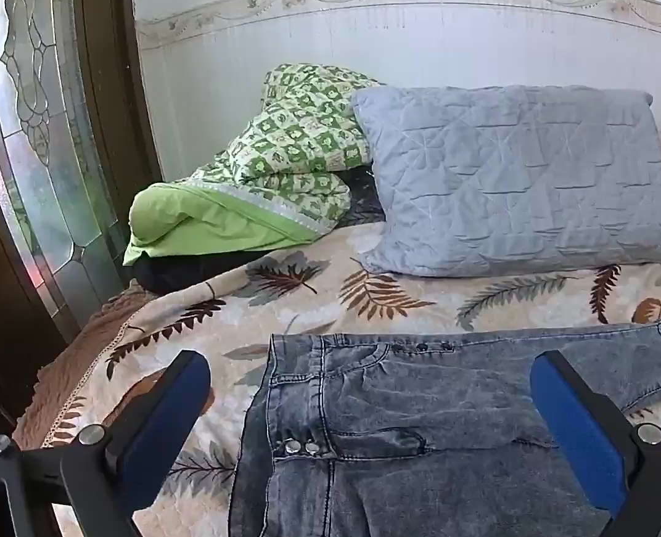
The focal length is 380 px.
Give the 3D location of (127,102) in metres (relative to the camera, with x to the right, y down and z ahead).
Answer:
(-0.649, -0.503, 0.982)

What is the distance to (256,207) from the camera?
26.13 inches

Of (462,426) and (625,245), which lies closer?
(462,426)

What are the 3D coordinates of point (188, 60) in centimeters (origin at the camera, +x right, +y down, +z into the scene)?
(-47.0, -65.1, 101.9)

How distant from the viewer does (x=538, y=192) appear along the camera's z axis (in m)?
0.58

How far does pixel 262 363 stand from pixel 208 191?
0.32m

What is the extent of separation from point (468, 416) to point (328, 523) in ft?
0.58

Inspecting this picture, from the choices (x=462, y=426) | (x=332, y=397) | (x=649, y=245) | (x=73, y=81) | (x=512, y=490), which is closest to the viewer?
(x=512, y=490)

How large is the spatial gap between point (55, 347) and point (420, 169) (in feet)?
3.23

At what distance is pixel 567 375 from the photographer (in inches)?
3.45

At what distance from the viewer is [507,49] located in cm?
78.3

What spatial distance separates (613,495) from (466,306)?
535 millimetres

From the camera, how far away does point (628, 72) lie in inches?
27.33

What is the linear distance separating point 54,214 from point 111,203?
0.22 meters

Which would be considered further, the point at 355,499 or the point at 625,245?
the point at 625,245

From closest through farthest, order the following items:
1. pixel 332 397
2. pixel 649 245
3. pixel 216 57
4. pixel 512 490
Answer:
pixel 512 490 → pixel 332 397 → pixel 649 245 → pixel 216 57

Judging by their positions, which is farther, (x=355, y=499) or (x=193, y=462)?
(x=193, y=462)

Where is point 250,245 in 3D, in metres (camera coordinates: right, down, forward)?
(-0.146, -0.040, 0.680)

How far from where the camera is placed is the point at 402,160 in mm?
654

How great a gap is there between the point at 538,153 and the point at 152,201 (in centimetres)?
70.5

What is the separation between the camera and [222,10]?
0.91m

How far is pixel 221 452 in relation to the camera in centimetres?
38.3

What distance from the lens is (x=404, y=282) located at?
2.069 ft
